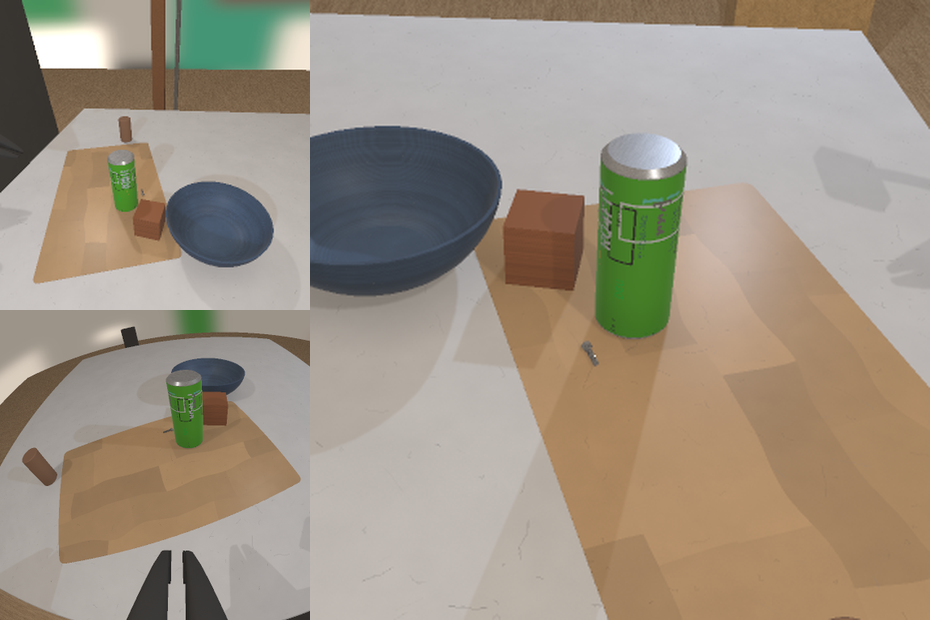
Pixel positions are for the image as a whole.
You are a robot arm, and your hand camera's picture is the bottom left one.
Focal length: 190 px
Input: Judging by depth only, is the bowl at <214, 374> nearer to the viewer than the can at <185, 407>?
Output: No
Input: Which of the point at <93, 375> and the point at <174, 455> is the camera farther from?
Output: Of the two, the point at <93, 375> and the point at <174, 455>, the farther is the point at <93, 375>.
Input: Is the point at <89, 477> or the point at <65, 552> the nearer one?
Output: Between the point at <89, 477> and the point at <65, 552>, the lens is nearest to the point at <65, 552>.
Input: distance from camera to the point at <145, 507> in inches?
Output: The camera sees the point at <145, 507> at a depth of 11.1 in.
Input: What's the depth of the cube at <214, 408> in this frame in inches?
Output: In camera coordinates, the cube at <214, 408> has a depth of 13.2 in.
Input: Estimate how far the can at <185, 407> lies from the cylinder at <40, 466> in the physical scene. Report lengths in inches.
Output: From the cylinder at <40, 466> to the can at <185, 407> it is 11.3 in.
